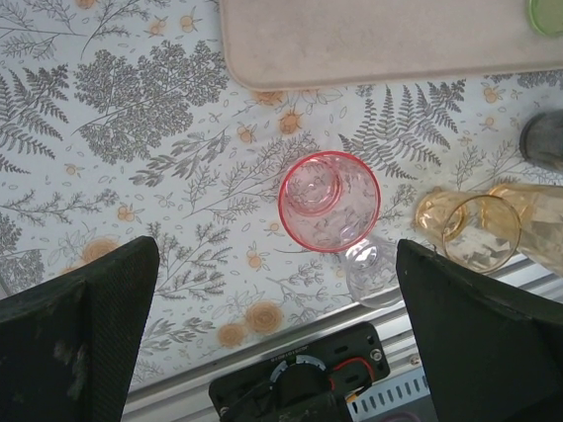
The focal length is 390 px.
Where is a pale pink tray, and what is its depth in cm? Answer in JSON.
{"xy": [308, 23], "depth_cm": 36.9}
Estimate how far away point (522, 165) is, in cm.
41.6
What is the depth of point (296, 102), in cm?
38.5
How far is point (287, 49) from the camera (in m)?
0.372
